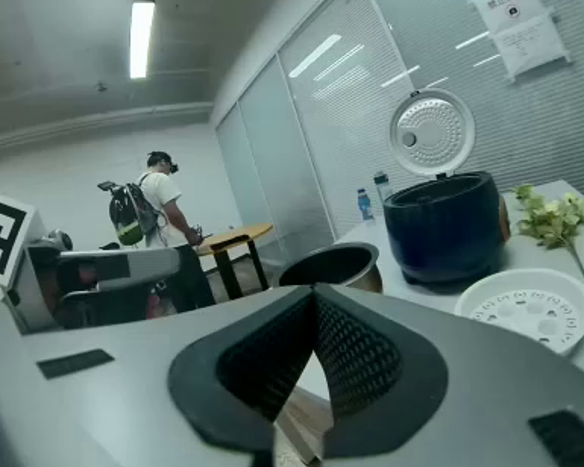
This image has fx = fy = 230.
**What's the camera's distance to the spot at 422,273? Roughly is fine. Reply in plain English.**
From the viewpoint of this photo, the spot at 422,273 is 0.5 metres away.

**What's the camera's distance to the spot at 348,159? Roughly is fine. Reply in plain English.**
From the viewpoint of this photo, the spot at 348,159 is 1.7 metres away.

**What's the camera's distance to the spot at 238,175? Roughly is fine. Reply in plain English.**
From the viewpoint of this photo, the spot at 238,175 is 3.4 metres away.

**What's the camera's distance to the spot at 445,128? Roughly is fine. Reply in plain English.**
From the viewpoint of this photo, the spot at 445,128 is 0.5 metres away.

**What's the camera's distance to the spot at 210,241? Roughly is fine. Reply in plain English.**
From the viewpoint of this photo, the spot at 210,241 is 2.2 metres away.

